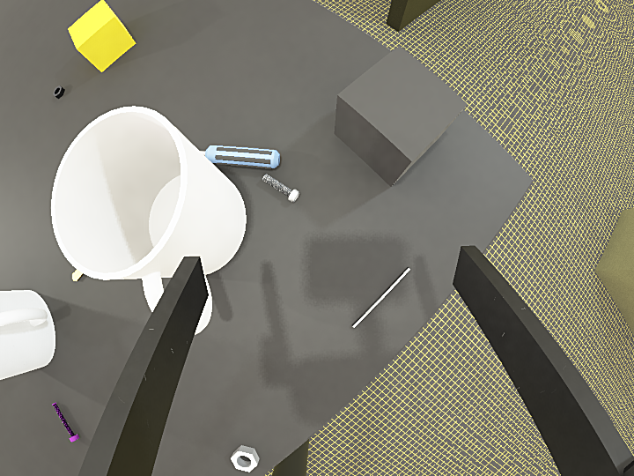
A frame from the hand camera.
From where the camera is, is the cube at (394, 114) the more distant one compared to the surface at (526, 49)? No
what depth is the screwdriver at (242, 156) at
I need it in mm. 231 mm
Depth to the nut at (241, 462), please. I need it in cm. 21.7 cm
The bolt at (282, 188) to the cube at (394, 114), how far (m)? 0.098 m
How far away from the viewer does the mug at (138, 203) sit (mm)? 218 mm
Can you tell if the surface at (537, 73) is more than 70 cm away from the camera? Yes
